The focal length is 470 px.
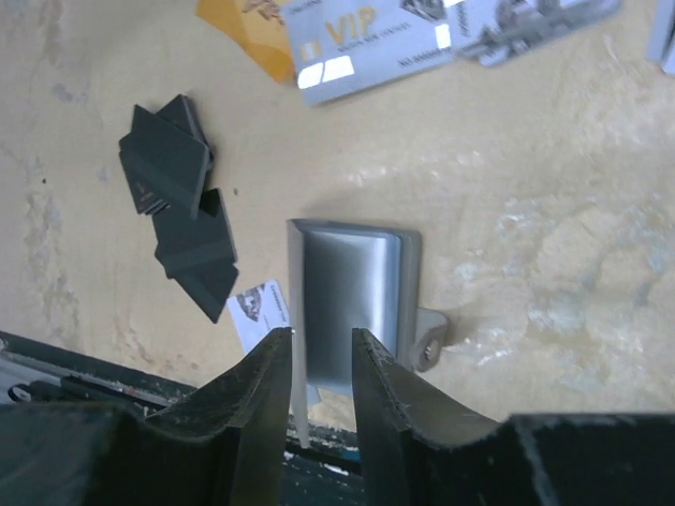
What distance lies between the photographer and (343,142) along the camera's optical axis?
25.9 cm

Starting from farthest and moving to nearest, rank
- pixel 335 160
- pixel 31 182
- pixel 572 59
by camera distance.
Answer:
pixel 31 182, pixel 335 160, pixel 572 59

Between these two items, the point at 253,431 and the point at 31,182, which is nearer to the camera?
the point at 253,431

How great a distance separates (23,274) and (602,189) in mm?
595

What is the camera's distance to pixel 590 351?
8.07 inches

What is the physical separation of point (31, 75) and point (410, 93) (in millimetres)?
412

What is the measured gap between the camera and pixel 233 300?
1.086ft

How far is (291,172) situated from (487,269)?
0.13 meters

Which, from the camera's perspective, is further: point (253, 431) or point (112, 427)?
point (253, 431)

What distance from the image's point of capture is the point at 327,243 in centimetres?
25.8

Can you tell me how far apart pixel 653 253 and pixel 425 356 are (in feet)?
0.36

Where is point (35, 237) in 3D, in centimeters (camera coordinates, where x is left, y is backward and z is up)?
(33.3, -50.2, 1.7)

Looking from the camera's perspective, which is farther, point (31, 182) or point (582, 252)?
point (31, 182)

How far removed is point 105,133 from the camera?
0.39 metres

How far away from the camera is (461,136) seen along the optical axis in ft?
0.73

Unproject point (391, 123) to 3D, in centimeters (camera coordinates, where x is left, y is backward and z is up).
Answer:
(-2.7, -24.1, 6.6)

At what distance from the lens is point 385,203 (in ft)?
0.82

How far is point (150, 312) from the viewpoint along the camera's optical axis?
396 mm

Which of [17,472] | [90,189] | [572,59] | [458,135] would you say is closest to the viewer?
[17,472]

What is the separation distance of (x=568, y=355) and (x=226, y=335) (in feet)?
0.75

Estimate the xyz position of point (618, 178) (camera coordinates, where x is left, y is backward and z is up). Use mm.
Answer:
(-113, -189, 30)

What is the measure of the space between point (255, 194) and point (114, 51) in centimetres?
18.6

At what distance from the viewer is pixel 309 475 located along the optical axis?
1.020 ft
